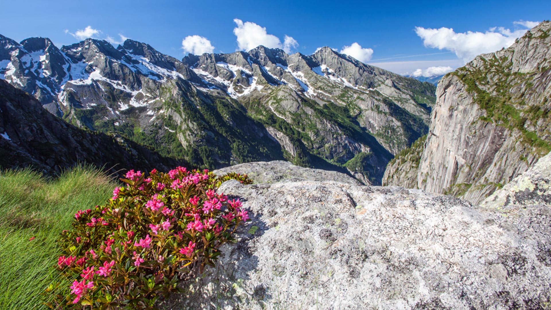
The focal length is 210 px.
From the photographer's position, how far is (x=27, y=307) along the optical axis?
258cm

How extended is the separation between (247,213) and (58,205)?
5.37m

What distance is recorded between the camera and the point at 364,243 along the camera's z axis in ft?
11.3

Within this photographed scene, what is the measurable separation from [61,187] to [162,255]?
6.50 metres

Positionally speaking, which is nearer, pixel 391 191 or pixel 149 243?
pixel 149 243

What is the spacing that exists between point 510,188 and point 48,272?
9.69 meters

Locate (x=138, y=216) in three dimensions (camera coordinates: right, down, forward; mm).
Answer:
(-2222, 996, 3436)

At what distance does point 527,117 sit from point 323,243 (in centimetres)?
11087

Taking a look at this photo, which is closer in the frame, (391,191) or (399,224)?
(399,224)

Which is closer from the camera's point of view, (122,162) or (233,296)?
(233,296)

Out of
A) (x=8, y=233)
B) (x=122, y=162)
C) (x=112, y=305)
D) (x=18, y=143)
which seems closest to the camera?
(x=112, y=305)

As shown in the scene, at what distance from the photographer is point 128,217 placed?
3.57 metres

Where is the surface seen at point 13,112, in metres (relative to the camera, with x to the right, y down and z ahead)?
(-67.30, -10.97, 54.34)

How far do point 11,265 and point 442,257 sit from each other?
601 cm

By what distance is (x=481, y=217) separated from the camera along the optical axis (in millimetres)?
3342

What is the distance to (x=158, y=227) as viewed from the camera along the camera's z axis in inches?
119

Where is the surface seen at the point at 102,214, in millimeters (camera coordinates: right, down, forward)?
(-3278, 1128, 4004)

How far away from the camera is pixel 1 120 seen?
4962 cm

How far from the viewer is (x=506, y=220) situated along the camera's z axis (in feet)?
10.6

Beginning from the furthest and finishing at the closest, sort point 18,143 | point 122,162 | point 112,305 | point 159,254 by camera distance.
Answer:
point 122,162, point 18,143, point 159,254, point 112,305

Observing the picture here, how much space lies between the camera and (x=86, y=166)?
988 cm

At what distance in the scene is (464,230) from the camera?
126 inches

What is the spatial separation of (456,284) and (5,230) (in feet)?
23.7
